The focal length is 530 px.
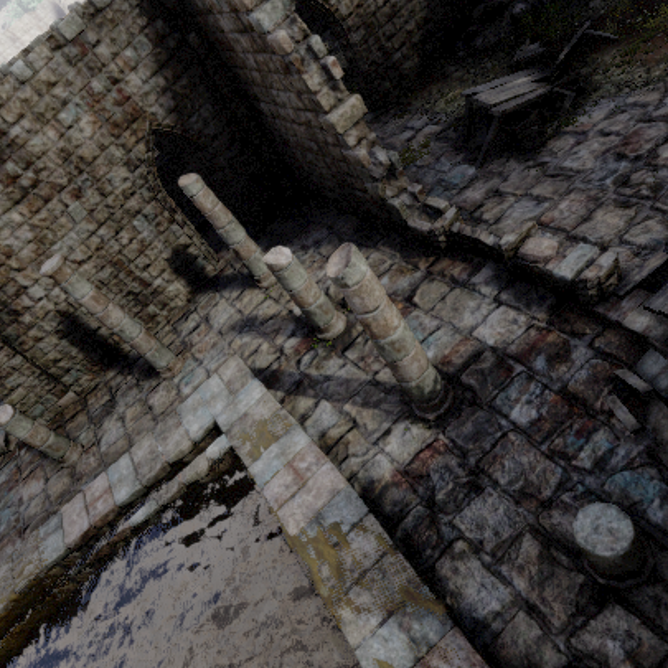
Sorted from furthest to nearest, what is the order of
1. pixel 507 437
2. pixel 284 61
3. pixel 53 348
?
pixel 53 348
pixel 284 61
pixel 507 437

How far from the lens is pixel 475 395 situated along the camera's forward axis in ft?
27.8

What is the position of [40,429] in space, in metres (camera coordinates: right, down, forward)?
(-7.19, 2.38, 12.62)

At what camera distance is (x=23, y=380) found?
1444 cm

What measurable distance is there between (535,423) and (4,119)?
1320 centimetres

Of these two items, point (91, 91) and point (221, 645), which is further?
point (91, 91)

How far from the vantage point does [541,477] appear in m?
7.10

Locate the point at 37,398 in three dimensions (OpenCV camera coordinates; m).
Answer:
(-8.52, 1.89, 14.84)

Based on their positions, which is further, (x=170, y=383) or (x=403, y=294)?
(x=170, y=383)

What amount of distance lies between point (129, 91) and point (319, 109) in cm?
564

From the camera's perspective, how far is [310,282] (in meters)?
10.6

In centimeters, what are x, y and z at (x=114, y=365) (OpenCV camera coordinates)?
(-664, 100, 1577)

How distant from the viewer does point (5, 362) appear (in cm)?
1401

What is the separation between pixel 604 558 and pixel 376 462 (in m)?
3.80

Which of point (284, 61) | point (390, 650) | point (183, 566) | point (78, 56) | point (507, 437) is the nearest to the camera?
point (390, 650)

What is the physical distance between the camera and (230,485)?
34.0ft

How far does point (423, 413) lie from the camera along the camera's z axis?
28.1ft

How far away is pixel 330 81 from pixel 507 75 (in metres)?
6.44

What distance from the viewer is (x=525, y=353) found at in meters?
8.52

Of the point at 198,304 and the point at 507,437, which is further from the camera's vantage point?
the point at 198,304

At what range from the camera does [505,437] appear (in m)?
7.72

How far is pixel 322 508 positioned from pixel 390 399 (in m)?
2.30

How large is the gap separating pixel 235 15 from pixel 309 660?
11716 mm
